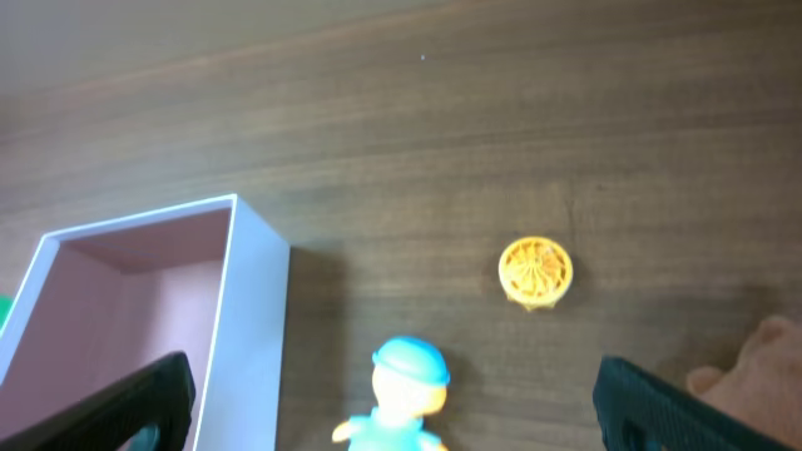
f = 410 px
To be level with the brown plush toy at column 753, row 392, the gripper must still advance 3.1 in.
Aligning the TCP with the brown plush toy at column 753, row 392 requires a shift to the right.
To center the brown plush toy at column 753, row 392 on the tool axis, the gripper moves 7.0 in to the right and 3.5 in down.
